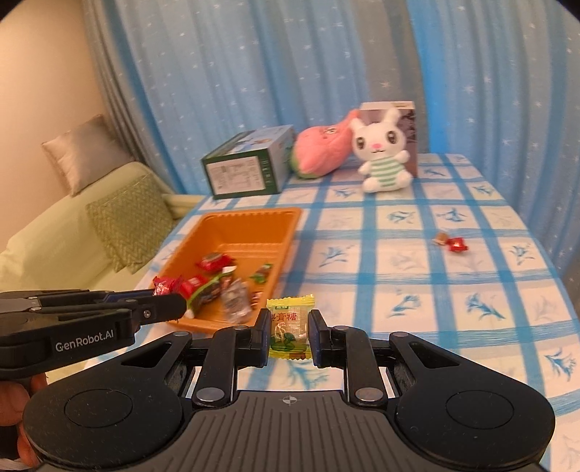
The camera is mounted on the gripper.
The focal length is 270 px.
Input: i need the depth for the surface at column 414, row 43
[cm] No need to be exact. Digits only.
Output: 55
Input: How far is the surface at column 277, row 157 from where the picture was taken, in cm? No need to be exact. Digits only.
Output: 67
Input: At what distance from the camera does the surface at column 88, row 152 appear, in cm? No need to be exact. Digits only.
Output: 111
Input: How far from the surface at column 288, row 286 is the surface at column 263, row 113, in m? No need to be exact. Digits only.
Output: 0.76
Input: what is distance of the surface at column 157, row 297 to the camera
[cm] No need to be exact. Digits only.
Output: 16
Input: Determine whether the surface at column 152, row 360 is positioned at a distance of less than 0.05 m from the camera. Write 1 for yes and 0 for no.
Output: 0
